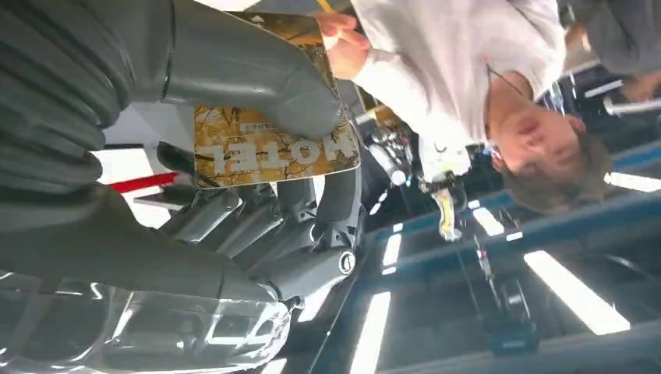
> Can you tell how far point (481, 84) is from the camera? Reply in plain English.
Estimated at 80.1 cm.
